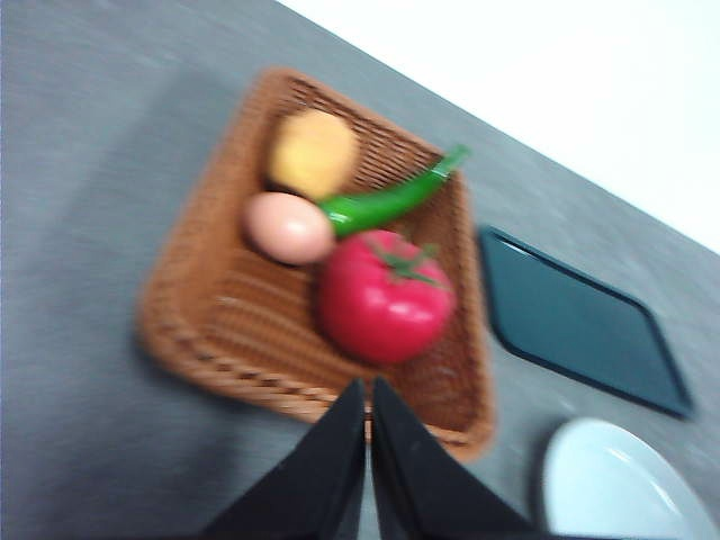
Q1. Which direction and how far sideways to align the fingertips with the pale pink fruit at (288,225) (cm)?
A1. Probably 5.2 cm left.

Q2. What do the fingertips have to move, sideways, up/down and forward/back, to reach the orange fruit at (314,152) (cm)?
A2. That's 3.9 cm left, 2.3 cm up and 25.8 cm forward.

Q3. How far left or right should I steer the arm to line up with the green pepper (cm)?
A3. Probably 1.5 cm right.

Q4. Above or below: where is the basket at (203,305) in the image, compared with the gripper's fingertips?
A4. In the image, the basket at (203,305) is above the gripper's fingertips.

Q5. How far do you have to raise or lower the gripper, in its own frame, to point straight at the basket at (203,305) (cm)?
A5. The gripper's vertical error to the basket at (203,305), expressed in its own frame, is 4.8 cm down.

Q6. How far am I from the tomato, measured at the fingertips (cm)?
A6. Something like 16.6 cm.

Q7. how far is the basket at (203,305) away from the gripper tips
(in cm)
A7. Something like 19.0 cm.

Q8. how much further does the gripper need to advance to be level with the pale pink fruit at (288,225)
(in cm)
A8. Around 20.8 cm forward.

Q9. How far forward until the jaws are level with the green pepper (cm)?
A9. 30.0 cm.

